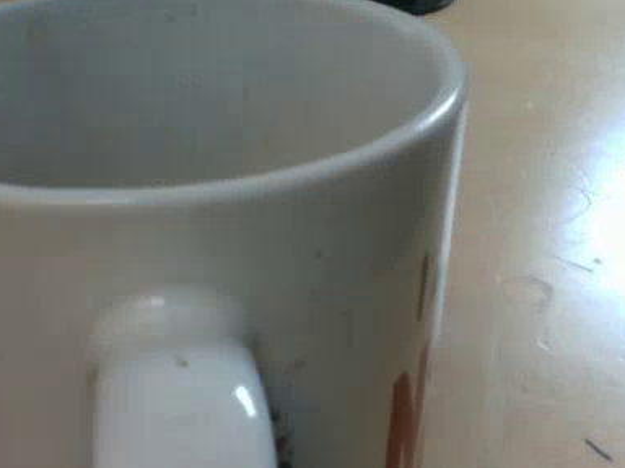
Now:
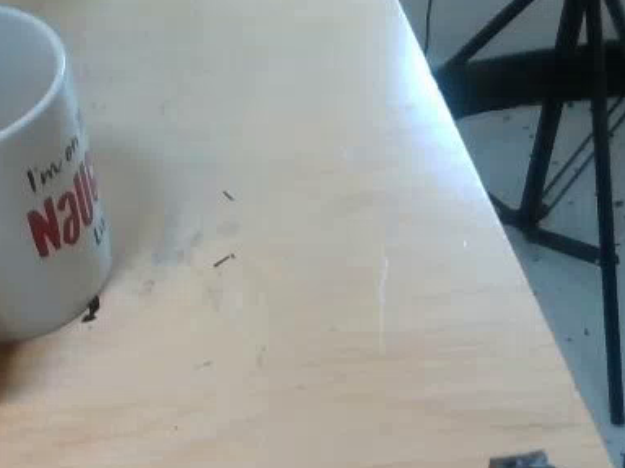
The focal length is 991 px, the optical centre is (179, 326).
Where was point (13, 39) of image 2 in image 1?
[284, 76]
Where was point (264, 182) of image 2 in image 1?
out of view
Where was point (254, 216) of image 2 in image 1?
out of view
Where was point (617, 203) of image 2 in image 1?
out of view
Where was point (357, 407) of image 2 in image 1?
out of view
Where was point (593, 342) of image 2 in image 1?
out of view
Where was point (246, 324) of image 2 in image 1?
out of view
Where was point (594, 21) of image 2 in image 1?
out of view
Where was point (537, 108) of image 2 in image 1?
out of view
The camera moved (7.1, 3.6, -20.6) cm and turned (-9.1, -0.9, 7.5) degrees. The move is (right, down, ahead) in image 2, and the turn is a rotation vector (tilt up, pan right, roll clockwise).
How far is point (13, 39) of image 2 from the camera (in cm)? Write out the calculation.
Match in image 1: (284, 76)
Lens distortion: small
With the camera's turn undone = (284, 76) rotated by (9.1, 0.9, -7.5) degrees = (260, -114)
Shift in x = 260 - 13 = 247 px
Pixels from centre = 260 - 179 = 81 px
Depth = (focal length * move right - pixels from centre * move ahead) / shift = (991 * 7.1 - 81 * (-20.6)) / 247 = (7036.1 - (-1668.6)) / 247 = 8704.7 / 247 = 35.2 cm
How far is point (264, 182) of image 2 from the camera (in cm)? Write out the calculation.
Match in image 1: out of view, so can't triangulate
Depth: about 42.0 cm
